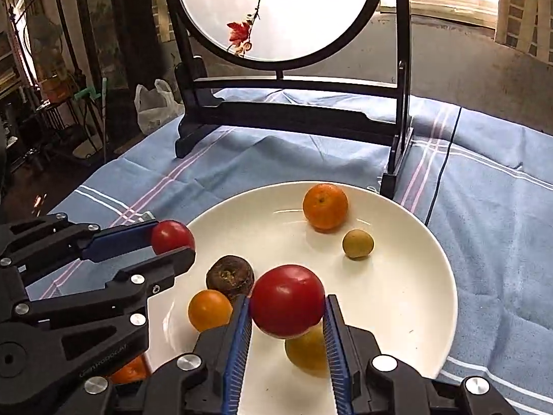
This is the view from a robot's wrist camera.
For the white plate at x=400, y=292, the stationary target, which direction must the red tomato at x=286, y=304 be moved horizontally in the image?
right
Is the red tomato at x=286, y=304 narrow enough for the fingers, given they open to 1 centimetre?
No.
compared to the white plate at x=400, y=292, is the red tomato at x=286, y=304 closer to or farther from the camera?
closer
